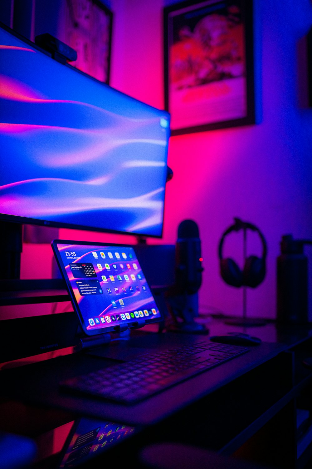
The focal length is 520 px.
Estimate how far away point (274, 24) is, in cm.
162.7
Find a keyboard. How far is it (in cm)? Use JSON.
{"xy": [151, 371], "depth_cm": 81.3}
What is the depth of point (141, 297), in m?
1.074
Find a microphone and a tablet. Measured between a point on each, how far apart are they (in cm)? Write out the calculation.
Microphone: pixel (188, 258), depth ≈ 127.0 cm
Tablet: pixel (105, 285), depth ≈ 100.7 cm
Gap in the image plane ≈ 18.1 cm
Depth gap = 127.0 - 100.7 = 26.3 cm
Straight-line distance = sqrt(gap in the image plane^2 + depth gap^2) = sqrt(18.1^2 + 26.3^2) = 31.9 cm
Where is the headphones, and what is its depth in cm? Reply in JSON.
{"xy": [250, 262], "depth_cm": 135.0}
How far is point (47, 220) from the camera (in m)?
1.011
